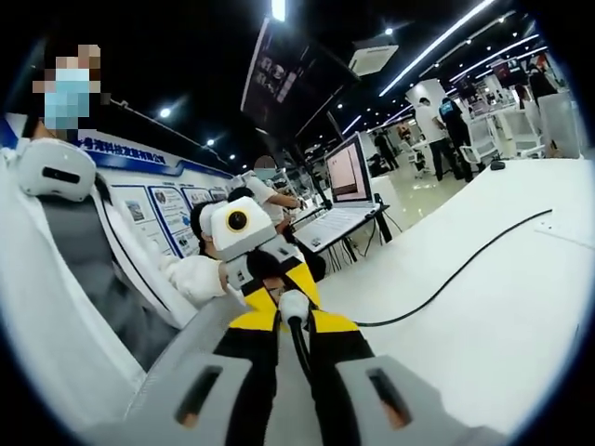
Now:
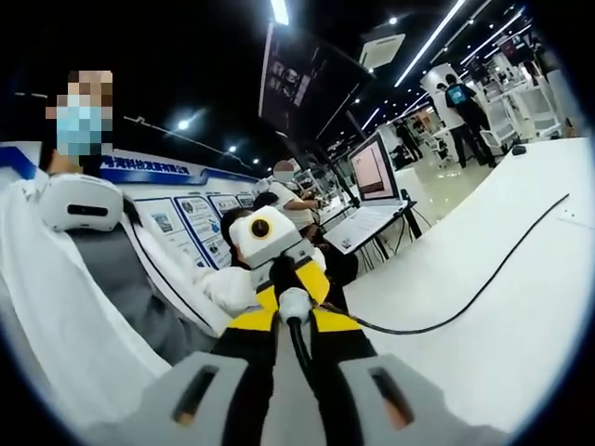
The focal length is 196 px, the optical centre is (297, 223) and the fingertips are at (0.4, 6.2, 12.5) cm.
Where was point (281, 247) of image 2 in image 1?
[256, 241]
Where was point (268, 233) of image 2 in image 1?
[245, 226]
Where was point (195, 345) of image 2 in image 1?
[157, 334]
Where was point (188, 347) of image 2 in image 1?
[148, 336]
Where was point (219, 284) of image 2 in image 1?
[184, 272]
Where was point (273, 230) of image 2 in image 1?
[251, 224]
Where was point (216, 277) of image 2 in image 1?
[181, 265]
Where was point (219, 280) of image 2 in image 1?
[185, 268]
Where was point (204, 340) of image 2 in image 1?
[166, 330]
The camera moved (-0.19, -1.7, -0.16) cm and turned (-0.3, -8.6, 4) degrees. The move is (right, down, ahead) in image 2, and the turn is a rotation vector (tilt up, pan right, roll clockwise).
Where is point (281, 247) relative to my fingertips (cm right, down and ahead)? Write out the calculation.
Same point in image 1: (256, 241)
Lens distortion: small
Without the rotation = (256, 241) rotated by (0.3, 8.6, -4) degrees = (287, 241)
Shift in x = 287 - 281 = 6 px, too small to triangulate
Depth: about 24.1 cm
Right of the camera = (x - centre x) * depth / focal length = (281 - 297) * 24.1 / 196 = -2.0 cm
Down from the camera = (y - centre y) * depth / focal length = (247 - 223) * 24.1 / 196 = 3.0 cm
Offset = (right, down, depth) - fingertips = (-2.0, 3.0, 24.1) - (0.4, 6.2, 12.5) = (-2.4, -3.2, 11.6) cm
Between the fingers? no
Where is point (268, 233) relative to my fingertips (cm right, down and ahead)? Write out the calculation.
Same point in image 1: (245, 226)
Lens distortion: small
Without the rotation = (245, 226) rotated by (0.3, 8.6, -4) degrees = (276, 227)
Shift in x = 276 - 268 = 8 px, too small to triangulate
Depth: about 23.0 cm
Right of the camera = (x - centre x) * depth / focal length = (268 - 297) * 23.0 / 196 = -3.4 cm
Down from the camera = (y - centre y) * depth / focal length = (233 - 223) * 23.0 / 196 = 1.2 cm
Offset = (right, down, depth) - fingertips = (-3.4, 1.2, 23.0) - (0.4, 6.2, 12.5) = (-3.8, -5.0, 10.5) cm
Between the fingers? no
